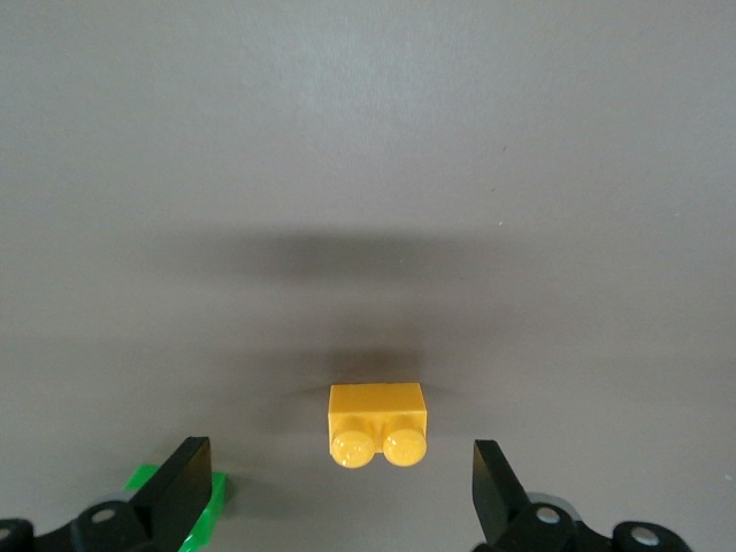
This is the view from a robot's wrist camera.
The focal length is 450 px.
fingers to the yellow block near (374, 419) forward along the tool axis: 0.111m
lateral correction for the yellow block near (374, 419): right
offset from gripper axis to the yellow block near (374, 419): right: 0.012m, then down: 0.034m
